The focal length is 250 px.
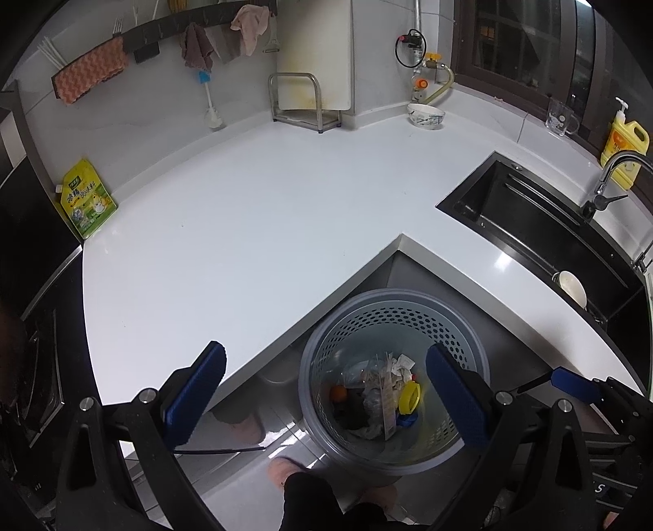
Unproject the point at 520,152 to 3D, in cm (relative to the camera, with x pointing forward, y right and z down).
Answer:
(51.3, 57.9, -36.2)

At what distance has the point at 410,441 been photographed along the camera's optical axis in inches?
14.94

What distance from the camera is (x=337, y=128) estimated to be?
59.6cm

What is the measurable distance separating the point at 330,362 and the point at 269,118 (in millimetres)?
707

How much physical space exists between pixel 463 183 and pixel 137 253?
24.77 inches

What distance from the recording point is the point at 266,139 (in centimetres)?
57.8

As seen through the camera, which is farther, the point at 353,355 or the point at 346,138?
the point at 346,138

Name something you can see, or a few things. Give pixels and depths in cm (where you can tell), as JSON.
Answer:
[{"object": "white counter", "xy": [245, 244], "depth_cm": 33.9}, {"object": "patterned bowl", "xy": [426, 115], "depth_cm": 55.0}, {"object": "glass mug", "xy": [560, 119]}, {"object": "board rack", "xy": [304, 102], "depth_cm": 54.3}, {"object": "yellow-green pouch", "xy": [88, 201]}, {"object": "grey perforated bin", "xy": [392, 296], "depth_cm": 35.8}]

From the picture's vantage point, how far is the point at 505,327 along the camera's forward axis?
29.5 centimetres

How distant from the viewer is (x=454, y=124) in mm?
631

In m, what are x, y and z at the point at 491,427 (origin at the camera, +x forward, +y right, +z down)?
(0.055, 0.052, 0.049)

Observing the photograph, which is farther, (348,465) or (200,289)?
(200,289)

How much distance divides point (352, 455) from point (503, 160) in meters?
0.762

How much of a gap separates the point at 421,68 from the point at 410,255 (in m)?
0.664

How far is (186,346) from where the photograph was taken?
0.247 meters

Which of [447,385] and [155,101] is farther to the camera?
[155,101]

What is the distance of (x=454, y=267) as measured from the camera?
302 mm

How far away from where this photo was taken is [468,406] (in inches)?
2.67
